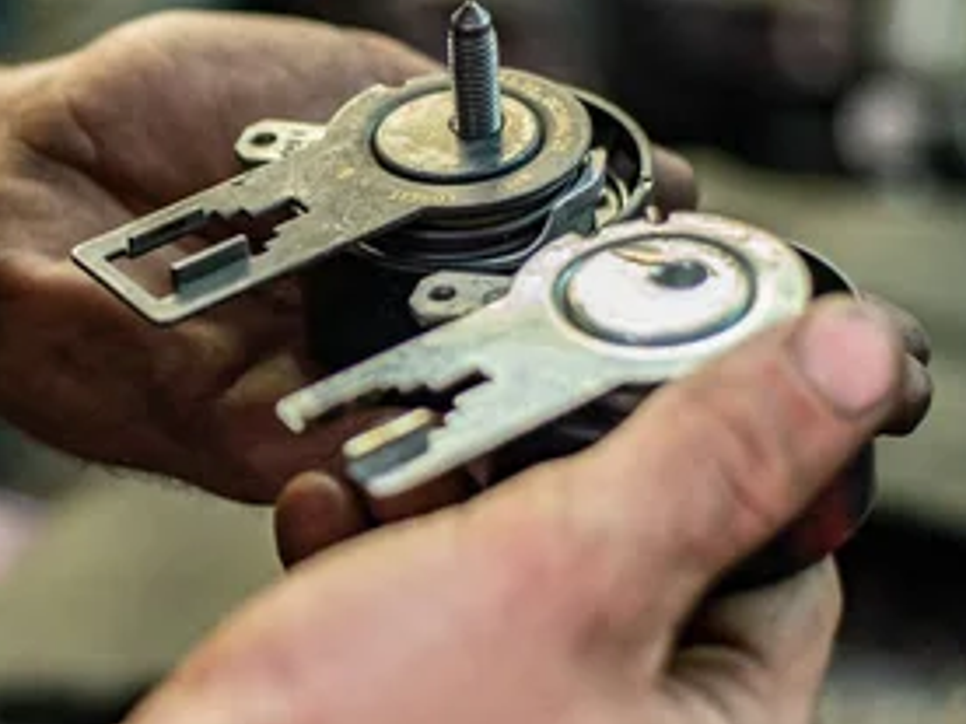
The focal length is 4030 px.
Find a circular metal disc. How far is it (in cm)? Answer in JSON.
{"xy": [659, 292], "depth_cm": 71.5}
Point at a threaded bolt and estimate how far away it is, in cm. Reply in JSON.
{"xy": [474, 71], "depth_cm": 75.9}
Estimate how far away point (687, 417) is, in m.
0.674
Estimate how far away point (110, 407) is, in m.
0.873
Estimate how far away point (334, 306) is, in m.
0.776
